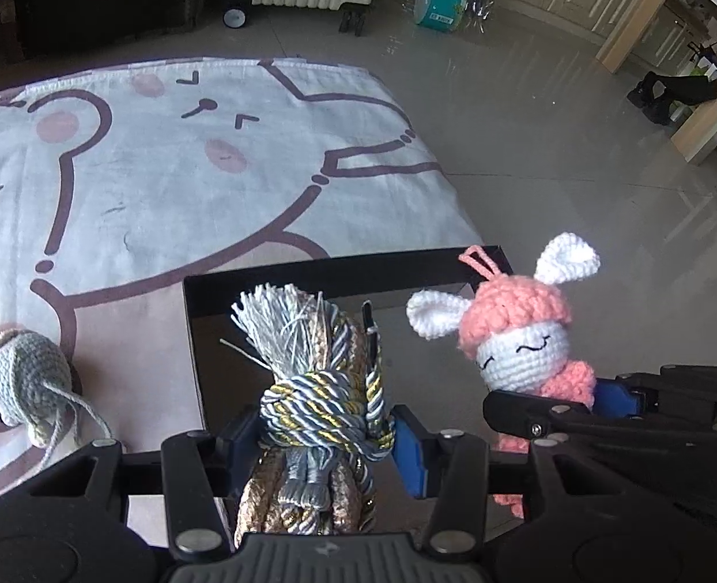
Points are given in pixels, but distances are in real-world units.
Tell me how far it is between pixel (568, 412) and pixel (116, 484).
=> Around 134 mm
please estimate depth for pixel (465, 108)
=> Around 824 mm
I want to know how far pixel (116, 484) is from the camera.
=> Around 72 mm
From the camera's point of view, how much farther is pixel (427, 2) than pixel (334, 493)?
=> Around 804 mm
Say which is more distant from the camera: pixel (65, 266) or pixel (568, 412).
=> Pixel (65, 266)
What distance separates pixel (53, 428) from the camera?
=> Around 180 mm
